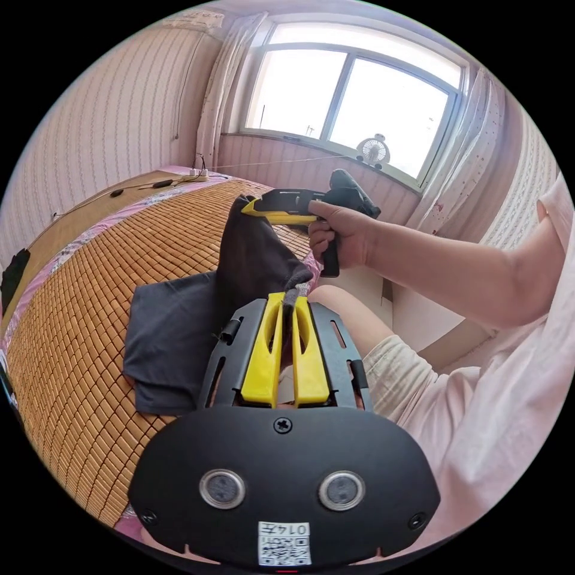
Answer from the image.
**how much behind the surface at (335, 377) is the surface at (358, 276)**
161.1 cm

**how much behind the surface at (144, 358) is the surface at (394, 215)**
107.3 cm

**how much behind the surface at (197, 300) is the surface at (195, 160)**
112.4 cm

**Estimate the distance between the camera and the surface at (162, 244).**
49.3 cm

**What's the spatial distance between the surface at (394, 215) and the surface at (144, 358)?**
189.8 cm

**For the log: distance between the surface at (195, 160) and the surface at (335, 377)?**
250.8 cm

